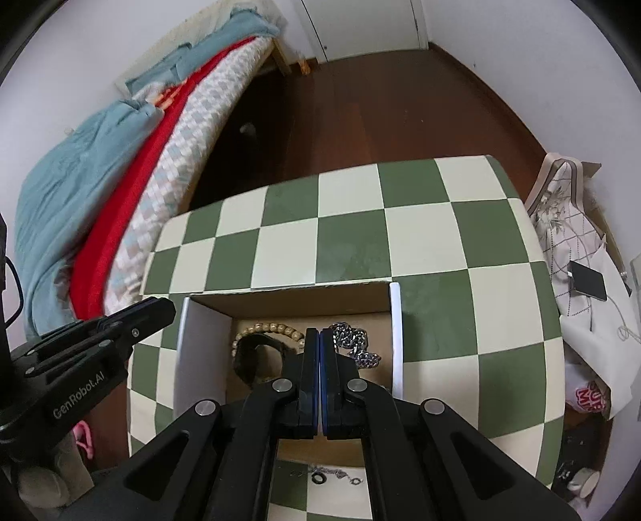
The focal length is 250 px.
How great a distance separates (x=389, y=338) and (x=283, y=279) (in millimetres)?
128

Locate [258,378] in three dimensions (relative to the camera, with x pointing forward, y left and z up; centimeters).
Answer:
(22.4, 6.0, -10.5)

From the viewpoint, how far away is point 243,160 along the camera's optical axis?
115.2cm

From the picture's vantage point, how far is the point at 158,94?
3.739 feet

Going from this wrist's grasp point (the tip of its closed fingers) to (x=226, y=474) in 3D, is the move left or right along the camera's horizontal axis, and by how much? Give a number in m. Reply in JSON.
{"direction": "left", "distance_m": 0.023}

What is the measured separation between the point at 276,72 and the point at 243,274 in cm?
217.1

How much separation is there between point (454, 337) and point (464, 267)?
2.70 inches

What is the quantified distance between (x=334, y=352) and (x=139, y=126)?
87.3 centimetres

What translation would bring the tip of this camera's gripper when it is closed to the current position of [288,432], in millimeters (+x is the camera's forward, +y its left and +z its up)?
(-63, 11, -14)

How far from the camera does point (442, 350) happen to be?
0.621 ft

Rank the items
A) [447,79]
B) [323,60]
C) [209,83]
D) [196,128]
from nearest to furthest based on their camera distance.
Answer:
[196,128] → [209,83] → [447,79] → [323,60]

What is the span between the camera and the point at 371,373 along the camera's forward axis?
20.1 cm

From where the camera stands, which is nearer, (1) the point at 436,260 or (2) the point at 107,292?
(1) the point at 436,260

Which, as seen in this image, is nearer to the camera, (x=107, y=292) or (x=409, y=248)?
(x=409, y=248)

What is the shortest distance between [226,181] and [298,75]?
3.966ft

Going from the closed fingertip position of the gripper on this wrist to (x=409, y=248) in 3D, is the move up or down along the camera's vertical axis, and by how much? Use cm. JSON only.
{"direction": "up", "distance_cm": 6.1}

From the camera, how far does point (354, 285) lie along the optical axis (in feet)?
0.54

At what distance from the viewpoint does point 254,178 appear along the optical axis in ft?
3.47

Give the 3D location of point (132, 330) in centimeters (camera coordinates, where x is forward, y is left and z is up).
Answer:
(10.9, 10.6, -3.3)

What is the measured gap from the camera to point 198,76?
80.6 centimetres

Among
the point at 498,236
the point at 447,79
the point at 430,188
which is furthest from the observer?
the point at 447,79

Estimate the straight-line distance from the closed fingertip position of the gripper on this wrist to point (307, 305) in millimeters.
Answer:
78

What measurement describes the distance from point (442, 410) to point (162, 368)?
345mm

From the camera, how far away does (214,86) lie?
68.5 cm

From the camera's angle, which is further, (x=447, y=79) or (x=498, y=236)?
(x=447, y=79)

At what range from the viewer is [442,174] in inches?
10.06

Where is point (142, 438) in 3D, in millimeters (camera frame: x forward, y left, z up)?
(239, 268, -253)
